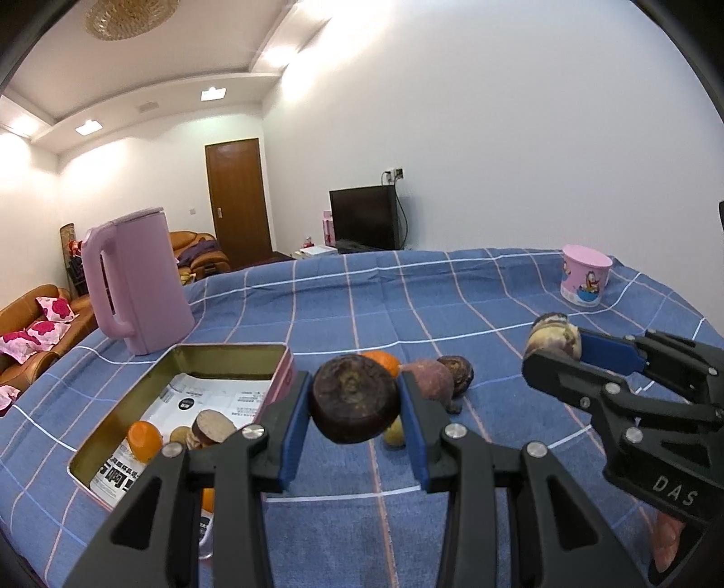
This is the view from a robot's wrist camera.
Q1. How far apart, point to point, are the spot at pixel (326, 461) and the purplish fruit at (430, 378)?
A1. Roughly 99 millimetres

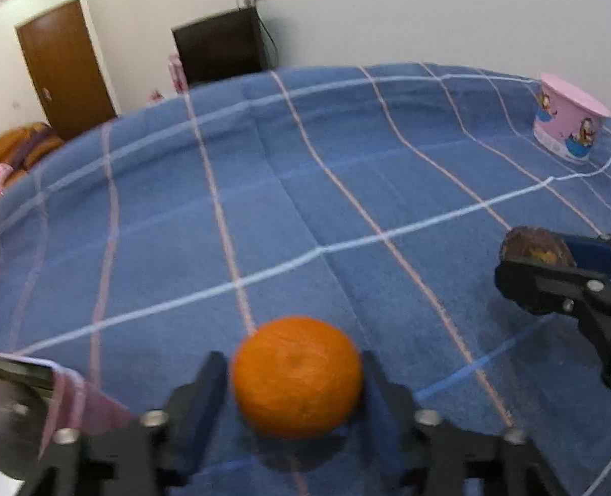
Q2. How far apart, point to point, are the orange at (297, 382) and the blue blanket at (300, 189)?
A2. Roughly 161 millimetres

